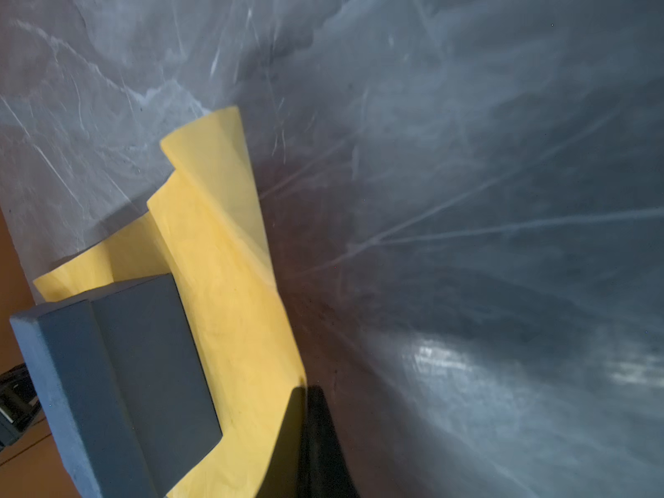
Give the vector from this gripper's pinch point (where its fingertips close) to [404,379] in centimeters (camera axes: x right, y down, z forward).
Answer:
(3.7, 0.0, 2.2)

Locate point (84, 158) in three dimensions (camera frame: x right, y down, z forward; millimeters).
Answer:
(-229, -77, 234)

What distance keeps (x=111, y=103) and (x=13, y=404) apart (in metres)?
0.332

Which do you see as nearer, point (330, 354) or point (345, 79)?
point (345, 79)

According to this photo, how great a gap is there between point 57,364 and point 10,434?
11.15 inches

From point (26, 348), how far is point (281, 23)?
8.69 inches

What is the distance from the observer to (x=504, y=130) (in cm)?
8.2

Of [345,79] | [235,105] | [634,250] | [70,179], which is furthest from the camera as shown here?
[70,179]

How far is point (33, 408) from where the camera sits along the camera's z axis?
28.6 cm

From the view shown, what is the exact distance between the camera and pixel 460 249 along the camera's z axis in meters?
0.095

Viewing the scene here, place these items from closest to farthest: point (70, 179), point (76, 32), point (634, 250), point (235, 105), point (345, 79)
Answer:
point (634, 250)
point (345, 79)
point (235, 105)
point (76, 32)
point (70, 179)

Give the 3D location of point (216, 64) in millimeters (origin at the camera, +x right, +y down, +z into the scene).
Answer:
(-56, -83, 128)

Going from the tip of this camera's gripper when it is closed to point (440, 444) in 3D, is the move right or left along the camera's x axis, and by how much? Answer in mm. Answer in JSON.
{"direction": "right", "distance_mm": 51}

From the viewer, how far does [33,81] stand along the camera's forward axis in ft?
0.847

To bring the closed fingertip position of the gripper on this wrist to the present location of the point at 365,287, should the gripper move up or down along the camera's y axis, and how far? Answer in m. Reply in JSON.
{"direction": "up", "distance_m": 0.034}

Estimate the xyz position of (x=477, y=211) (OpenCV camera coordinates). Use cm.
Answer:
(4.4, -1.1, 9.0)

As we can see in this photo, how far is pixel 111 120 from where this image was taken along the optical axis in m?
0.192

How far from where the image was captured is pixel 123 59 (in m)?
0.166

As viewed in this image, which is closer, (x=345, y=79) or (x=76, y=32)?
(x=345, y=79)

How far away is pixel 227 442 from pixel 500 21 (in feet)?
0.816

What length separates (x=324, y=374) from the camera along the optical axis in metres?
0.141

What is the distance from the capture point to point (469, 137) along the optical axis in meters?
0.086

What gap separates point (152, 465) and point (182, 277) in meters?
0.104

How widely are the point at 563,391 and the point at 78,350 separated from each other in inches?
8.17

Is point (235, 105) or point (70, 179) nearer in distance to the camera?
point (235, 105)

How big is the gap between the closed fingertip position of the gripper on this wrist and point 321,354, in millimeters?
43

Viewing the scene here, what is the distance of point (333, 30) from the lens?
0.097m
